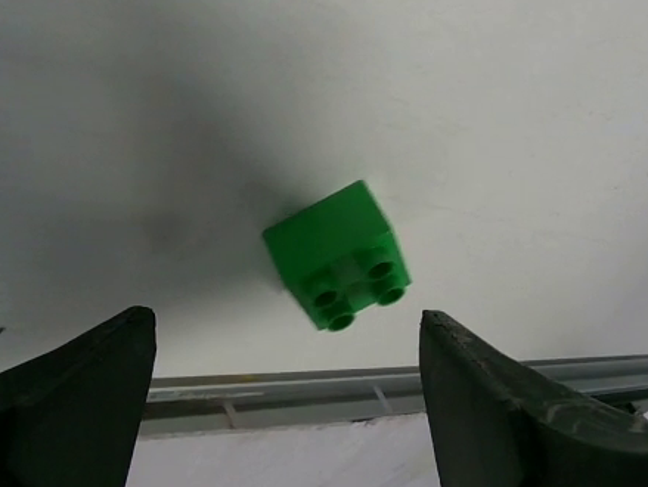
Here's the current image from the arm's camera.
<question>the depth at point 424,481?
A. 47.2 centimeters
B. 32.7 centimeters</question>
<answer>A.</answer>
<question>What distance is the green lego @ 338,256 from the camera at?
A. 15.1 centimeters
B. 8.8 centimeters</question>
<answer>A.</answer>
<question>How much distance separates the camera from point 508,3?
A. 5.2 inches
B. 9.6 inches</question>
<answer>A.</answer>
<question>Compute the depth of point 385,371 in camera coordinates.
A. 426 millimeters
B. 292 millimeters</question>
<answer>B.</answer>
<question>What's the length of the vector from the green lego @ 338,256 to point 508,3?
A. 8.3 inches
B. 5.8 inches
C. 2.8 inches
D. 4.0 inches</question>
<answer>C.</answer>
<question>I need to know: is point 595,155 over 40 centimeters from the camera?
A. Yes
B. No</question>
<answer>B.</answer>
